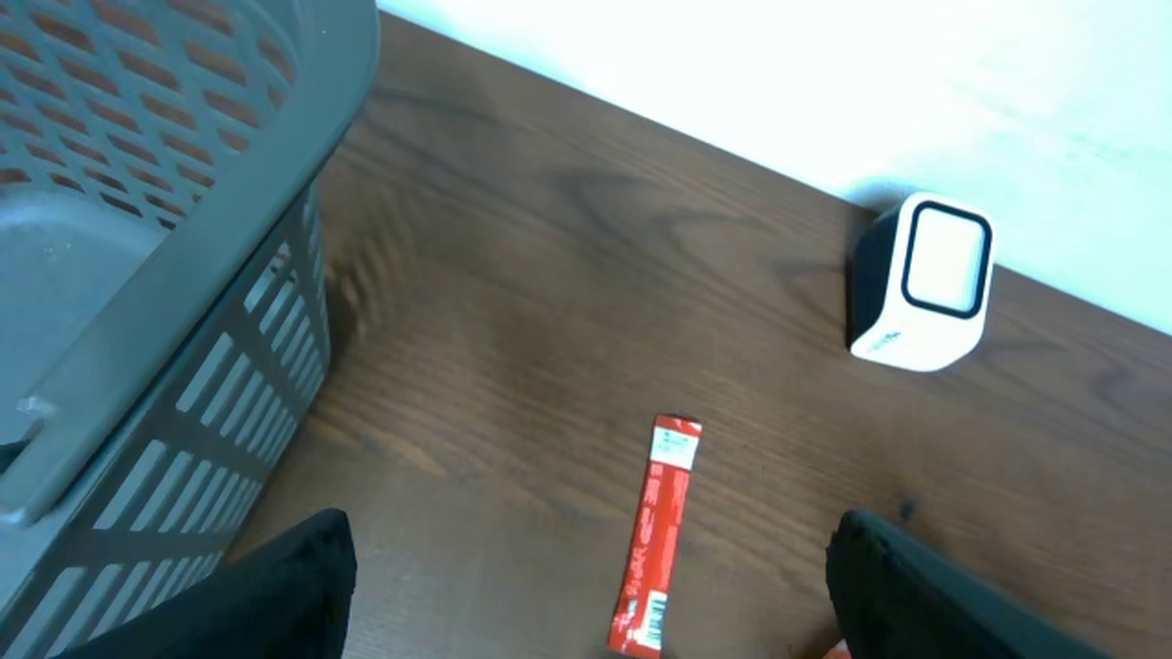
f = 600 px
In image terms, the vertical direction the white barcode scanner must move to reach the basket at (x=180, y=101) is up.
In this photo, the way the basket at (x=180, y=101) must go, left or right, to reach the white barcode scanner is right.
depth from camera, the basket at (x=180, y=101) vs the white barcode scanner: closer
